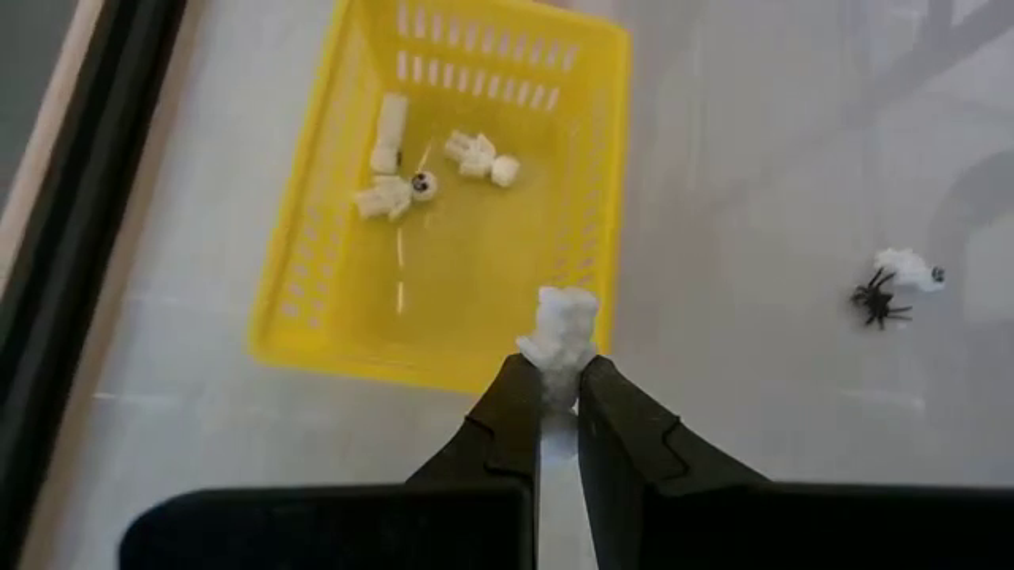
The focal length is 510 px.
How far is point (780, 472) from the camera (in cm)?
23.3
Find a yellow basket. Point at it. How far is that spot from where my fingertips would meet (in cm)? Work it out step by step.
Where the fingertips would meet: at (559, 379), depth ≈ 11.0 cm
Yellow basket: at (460, 189), depth ≈ 23.3 cm
Ahead = object depth − fingertip depth = 23.3 − 11.0 = 12.3 cm
Right of the fingertips ≈ -3.3 cm
Down from the fingertips ≈ -6.5 cm
Distance = √(ahead² + right² + down²) = √(12.3² + (-3.3)² + (-6.5)²) = 14.3 cm
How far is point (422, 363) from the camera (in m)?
0.182
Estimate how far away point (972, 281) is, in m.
0.276
